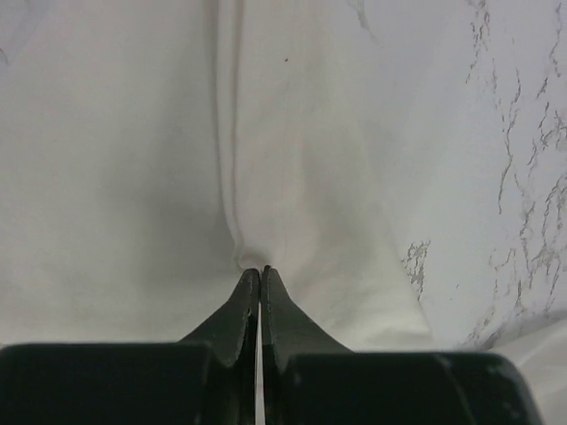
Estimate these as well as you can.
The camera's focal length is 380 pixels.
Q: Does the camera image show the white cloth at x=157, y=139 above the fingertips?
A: Yes.
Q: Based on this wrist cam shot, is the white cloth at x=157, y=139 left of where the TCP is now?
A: Yes.
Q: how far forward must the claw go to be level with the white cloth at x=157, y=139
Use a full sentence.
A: Ignoring sideways offset, the white cloth at x=157, y=139 is ahead of the fingertips along the approach axis by 0.029 m.
